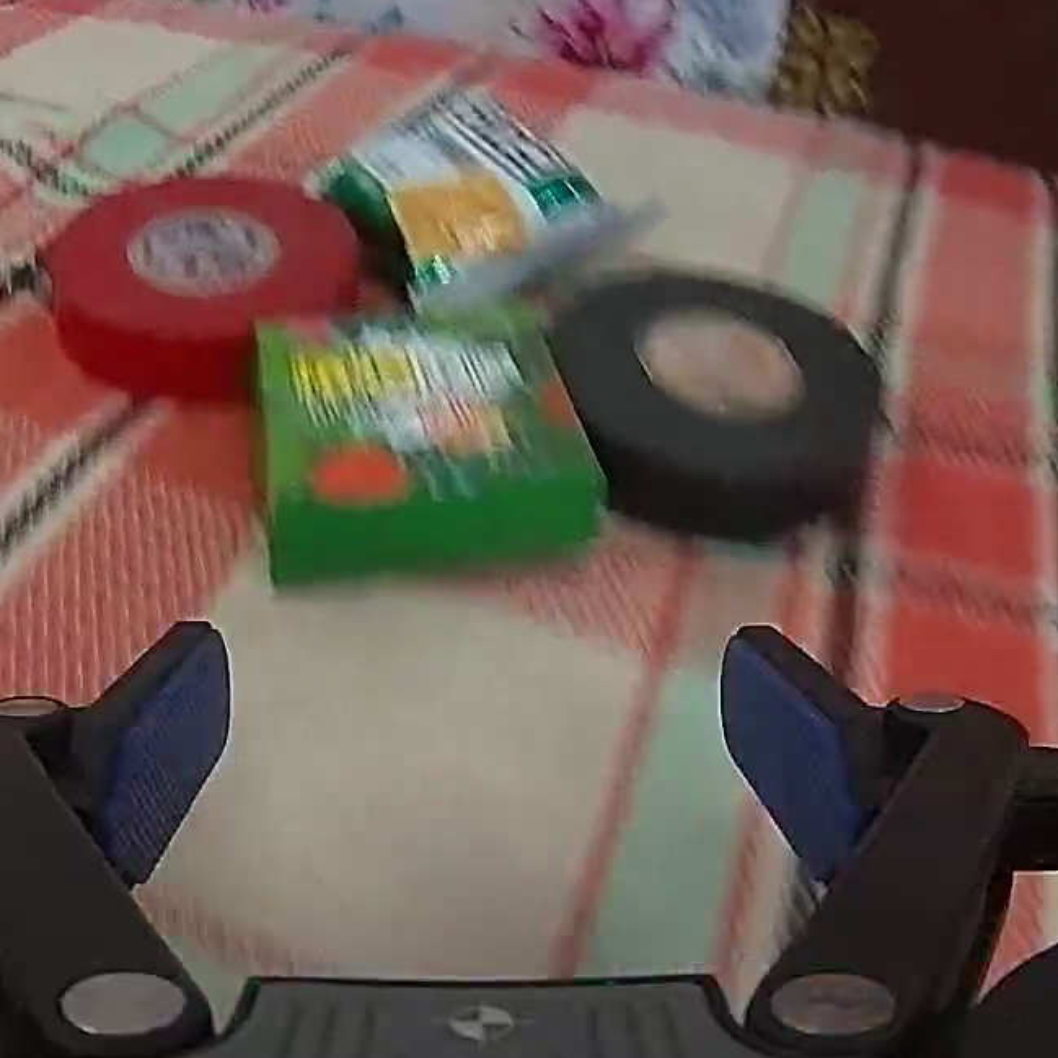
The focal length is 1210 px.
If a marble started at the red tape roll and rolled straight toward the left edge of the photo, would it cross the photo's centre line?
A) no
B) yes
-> A
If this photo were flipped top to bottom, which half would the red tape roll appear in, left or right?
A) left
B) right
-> A
